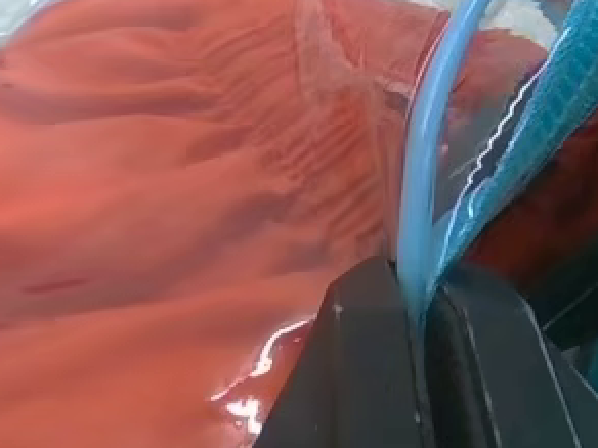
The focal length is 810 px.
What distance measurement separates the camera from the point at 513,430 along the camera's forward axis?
0.063 m

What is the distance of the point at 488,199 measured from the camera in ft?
0.289

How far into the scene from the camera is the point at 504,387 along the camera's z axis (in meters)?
0.066

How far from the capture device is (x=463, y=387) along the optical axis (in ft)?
0.222

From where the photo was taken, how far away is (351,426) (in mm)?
63

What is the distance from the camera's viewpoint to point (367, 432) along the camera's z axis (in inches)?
2.46

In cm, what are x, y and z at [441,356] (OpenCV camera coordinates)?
(1.3, 1.2, 7.3)

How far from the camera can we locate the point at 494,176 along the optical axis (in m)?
0.089

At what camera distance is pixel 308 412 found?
0.068 meters

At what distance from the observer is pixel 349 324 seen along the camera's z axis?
7.4 cm
